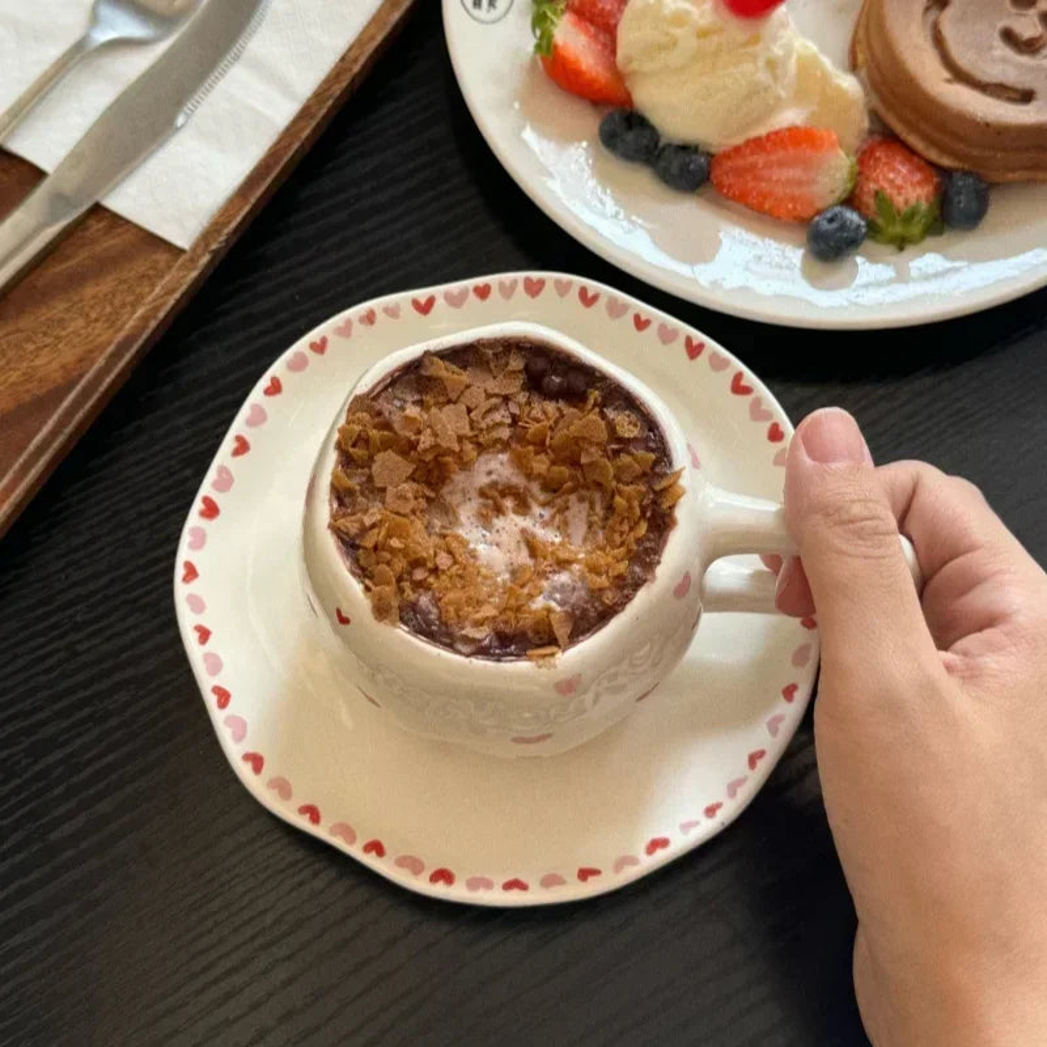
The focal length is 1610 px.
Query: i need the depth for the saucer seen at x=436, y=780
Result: 0.367 m
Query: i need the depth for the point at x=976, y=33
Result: 0.493 m
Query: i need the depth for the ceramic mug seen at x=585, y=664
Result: 0.331 m
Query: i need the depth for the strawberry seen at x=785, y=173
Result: 0.463 m
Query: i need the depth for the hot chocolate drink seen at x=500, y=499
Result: 0.352 m
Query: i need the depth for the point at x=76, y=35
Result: 0.465 m
